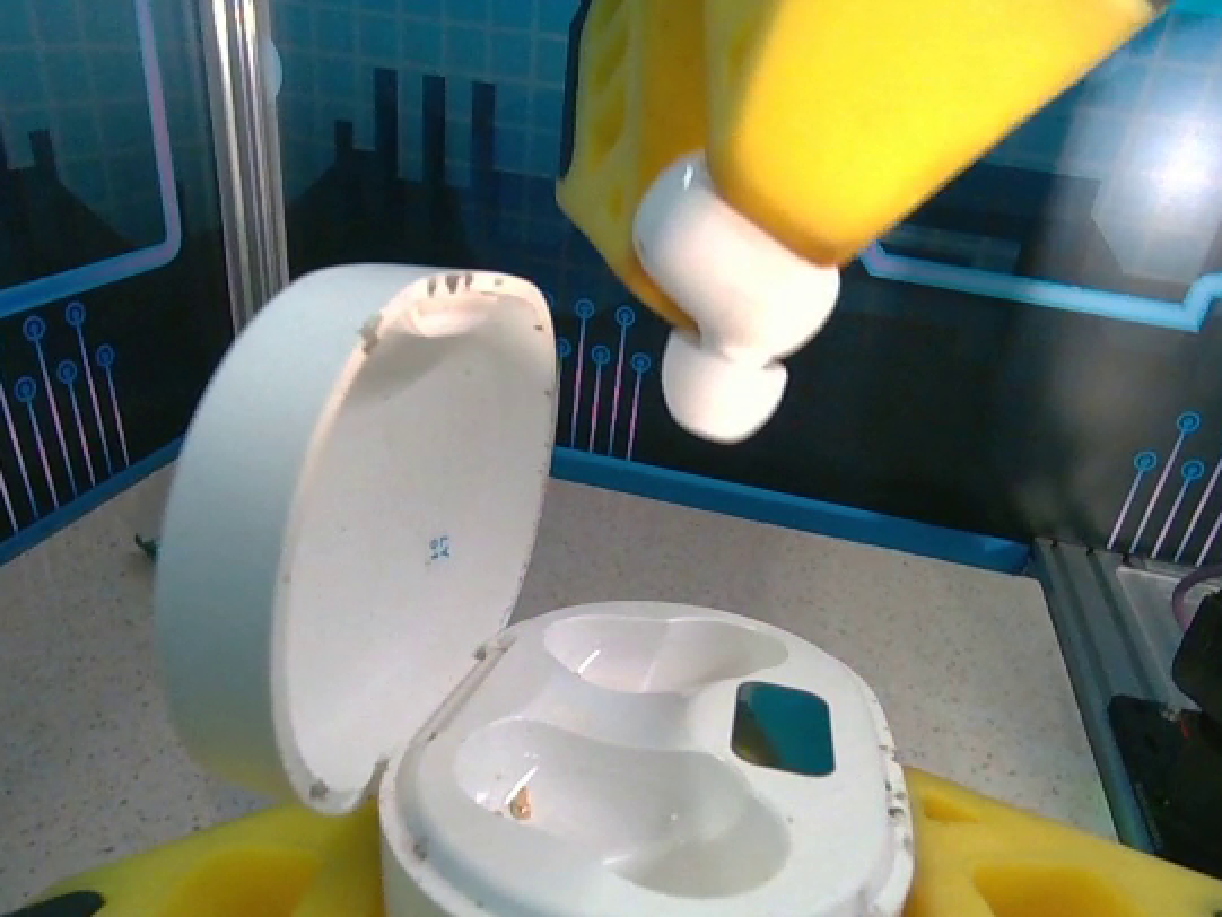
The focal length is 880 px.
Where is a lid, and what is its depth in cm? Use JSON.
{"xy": [353, 513], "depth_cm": 7.5}
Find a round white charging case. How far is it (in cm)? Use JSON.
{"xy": [649, 825], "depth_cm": 5.9}
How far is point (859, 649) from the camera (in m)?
0.596
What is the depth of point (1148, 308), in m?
0.658
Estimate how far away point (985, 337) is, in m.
0.695
